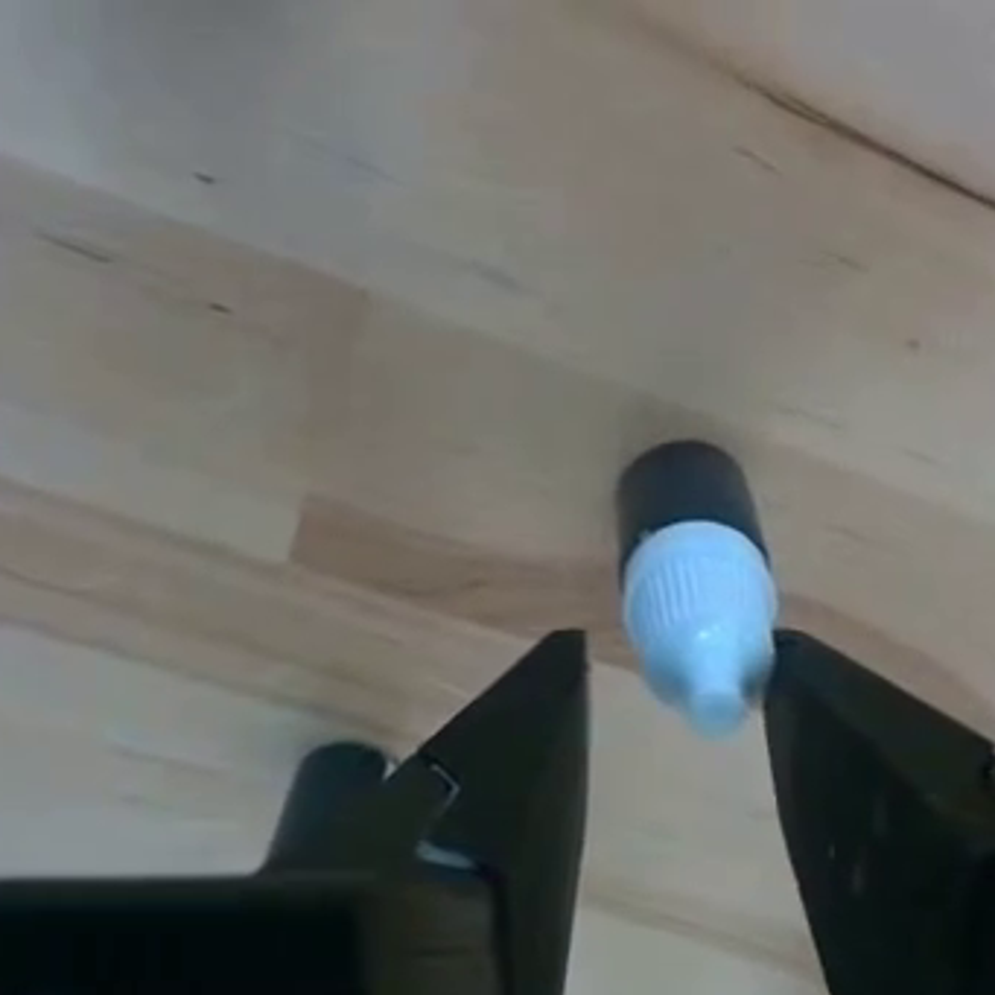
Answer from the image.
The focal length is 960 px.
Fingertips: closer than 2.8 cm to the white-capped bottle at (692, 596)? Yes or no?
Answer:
yes
